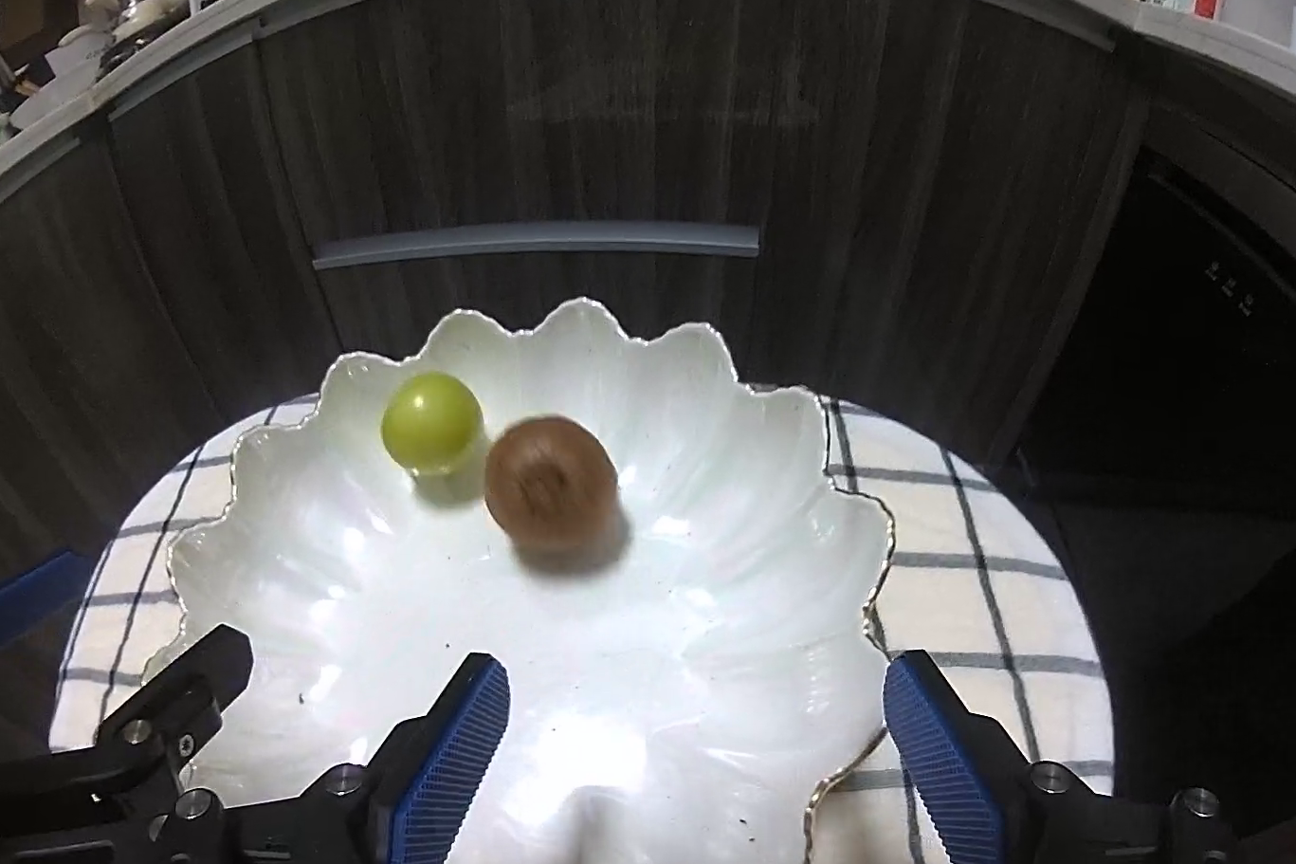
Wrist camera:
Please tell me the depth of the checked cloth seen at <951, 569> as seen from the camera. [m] It's about 0.264 metres away.
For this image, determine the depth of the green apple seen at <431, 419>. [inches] 9.3 inches from the camera.
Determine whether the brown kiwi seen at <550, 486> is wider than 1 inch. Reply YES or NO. YES
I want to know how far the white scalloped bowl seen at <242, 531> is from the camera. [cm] Roughly 20.6 centimetres.
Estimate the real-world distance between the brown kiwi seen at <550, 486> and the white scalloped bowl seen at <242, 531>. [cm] 15.1 centimetres
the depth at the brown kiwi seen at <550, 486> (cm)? Close to 22.1 centimetres.
